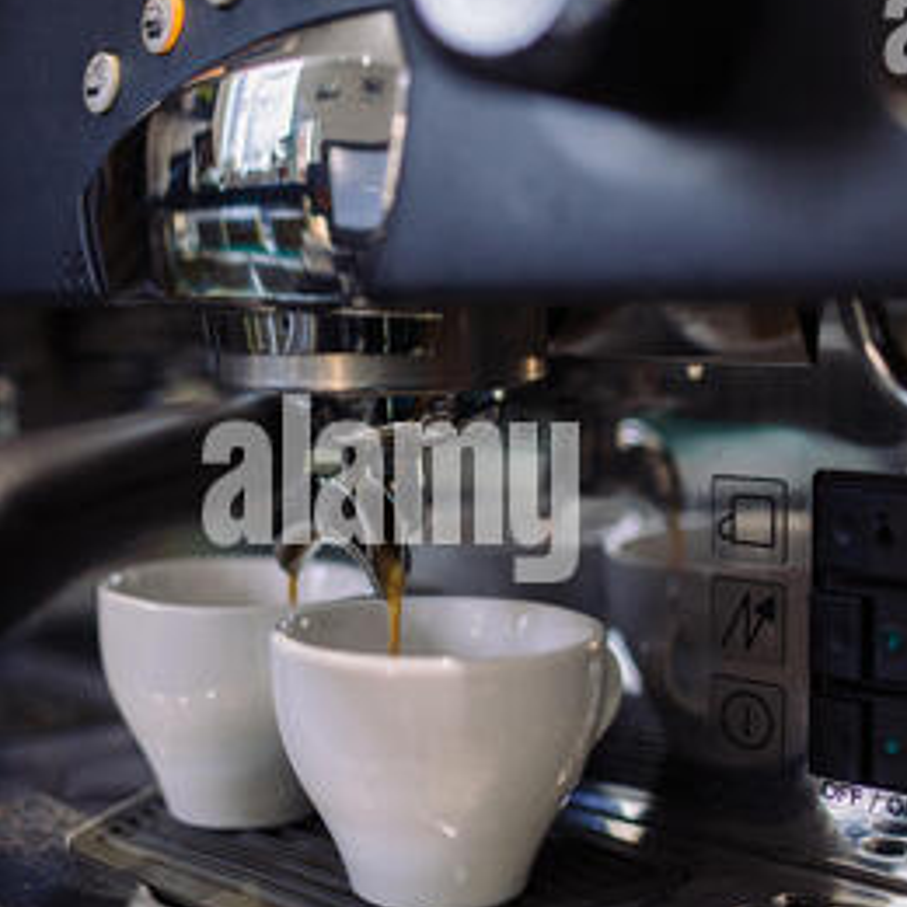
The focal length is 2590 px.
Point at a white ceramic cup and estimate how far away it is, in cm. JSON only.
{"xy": [441, 737], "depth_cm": 54.9}
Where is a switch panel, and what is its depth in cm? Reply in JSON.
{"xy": [877, 629], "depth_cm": 59.4}
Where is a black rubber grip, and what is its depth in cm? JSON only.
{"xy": [5, 535], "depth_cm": 62.1}
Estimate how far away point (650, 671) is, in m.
0.649
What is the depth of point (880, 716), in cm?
59.6
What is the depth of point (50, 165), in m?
0.595
